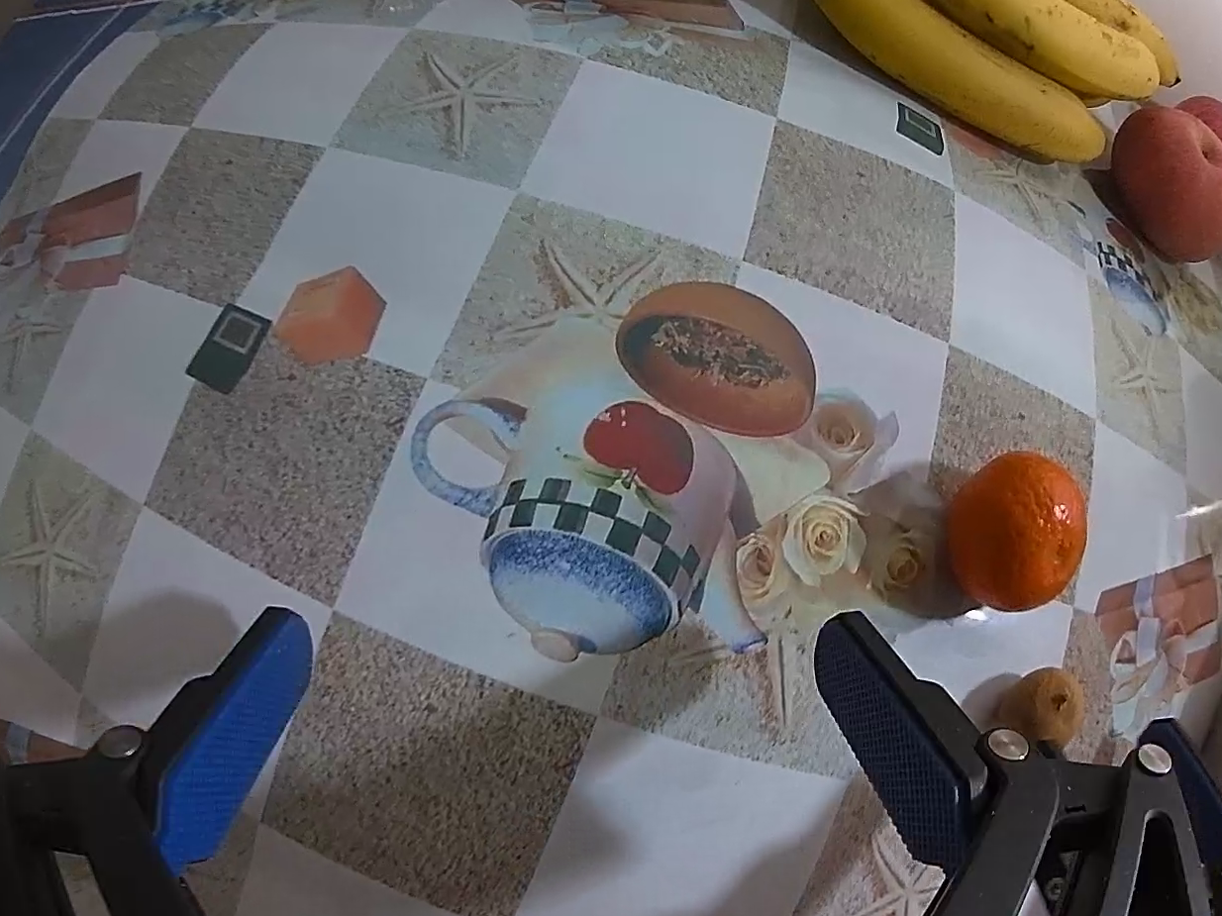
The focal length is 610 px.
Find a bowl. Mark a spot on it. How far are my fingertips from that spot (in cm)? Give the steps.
Where the fingertips would meet: at (556, 592), depth ≈ 13.1 cm
Bowl: at (709, 351), depth ≈ 15.3 cm
Forward = object depth - fingertip depth = 15.3 - 13.1 = 2.2 cm
Right of the fingertips ≈ 3.9 cm
Down from the fingertips ≈ -5.6 cm
Distance = sqrt(forward^2 + right^2 + down^2) = sqrt(2.2^2 + 3.9^2 + (-5.6)^2) = 7.2 cm
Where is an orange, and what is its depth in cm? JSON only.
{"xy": [1018, 521], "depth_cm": 10.7}
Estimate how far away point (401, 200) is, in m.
0.166
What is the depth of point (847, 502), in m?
0.141
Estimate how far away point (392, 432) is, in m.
0.147
